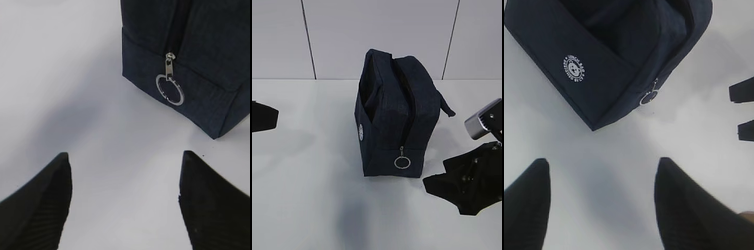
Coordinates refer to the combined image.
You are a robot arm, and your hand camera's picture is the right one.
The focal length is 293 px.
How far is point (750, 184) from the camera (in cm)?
42.9
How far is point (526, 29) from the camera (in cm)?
38.3
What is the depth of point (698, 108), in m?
0.465
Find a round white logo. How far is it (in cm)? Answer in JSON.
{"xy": [575, 69], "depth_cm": 34.3}
